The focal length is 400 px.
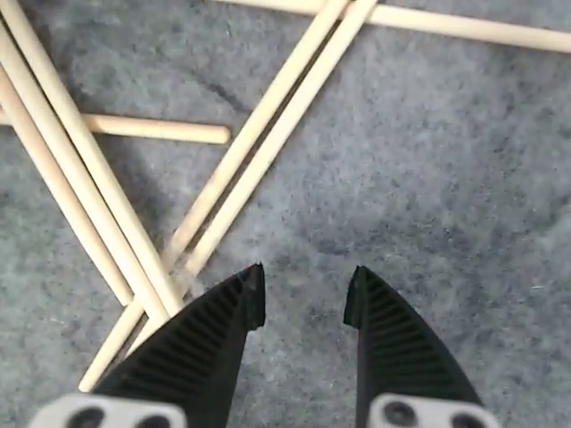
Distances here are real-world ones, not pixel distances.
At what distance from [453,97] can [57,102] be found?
0.126 m

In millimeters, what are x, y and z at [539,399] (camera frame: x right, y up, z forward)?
(92, -70, 152)

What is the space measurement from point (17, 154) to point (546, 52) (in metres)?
0.178

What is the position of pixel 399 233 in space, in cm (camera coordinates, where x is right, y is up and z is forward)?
(3.7, -0.7, 14.1)

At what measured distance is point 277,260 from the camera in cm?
14.0

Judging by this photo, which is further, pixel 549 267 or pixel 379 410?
pixel 549 267

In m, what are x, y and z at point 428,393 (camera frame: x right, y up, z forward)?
(0.027, -0.036, 0.080)

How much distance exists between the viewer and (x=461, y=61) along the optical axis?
135 mm

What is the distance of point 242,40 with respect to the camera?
130 mm

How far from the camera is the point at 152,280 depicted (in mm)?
127

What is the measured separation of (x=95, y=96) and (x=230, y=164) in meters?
0.049

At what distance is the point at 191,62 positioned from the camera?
0.426 ft

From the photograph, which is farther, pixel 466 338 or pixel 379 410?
pixel 466 338

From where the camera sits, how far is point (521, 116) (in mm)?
139

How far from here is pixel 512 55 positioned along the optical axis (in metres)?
0.136

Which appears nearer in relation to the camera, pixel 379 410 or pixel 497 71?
pixel 379 410

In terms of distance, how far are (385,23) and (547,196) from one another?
0.269ft

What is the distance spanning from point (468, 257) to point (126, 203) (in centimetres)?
11.6

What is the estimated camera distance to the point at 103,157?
0.132 metres

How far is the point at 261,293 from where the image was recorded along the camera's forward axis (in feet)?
0.401
